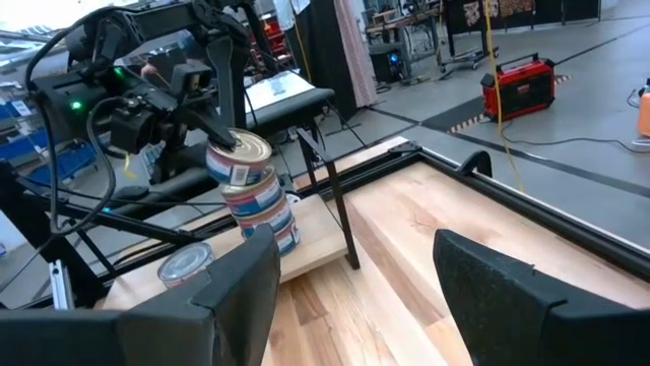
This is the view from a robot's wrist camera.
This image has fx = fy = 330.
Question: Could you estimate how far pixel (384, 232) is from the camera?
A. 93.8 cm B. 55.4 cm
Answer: B

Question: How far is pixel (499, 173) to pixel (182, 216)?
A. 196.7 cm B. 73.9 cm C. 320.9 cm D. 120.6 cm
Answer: A

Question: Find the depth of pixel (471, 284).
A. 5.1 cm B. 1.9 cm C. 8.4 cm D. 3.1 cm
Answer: C

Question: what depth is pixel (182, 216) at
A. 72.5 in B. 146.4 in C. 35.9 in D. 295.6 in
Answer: C

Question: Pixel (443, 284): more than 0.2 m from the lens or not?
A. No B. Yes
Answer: A

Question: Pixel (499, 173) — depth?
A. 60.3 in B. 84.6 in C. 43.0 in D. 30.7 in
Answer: B

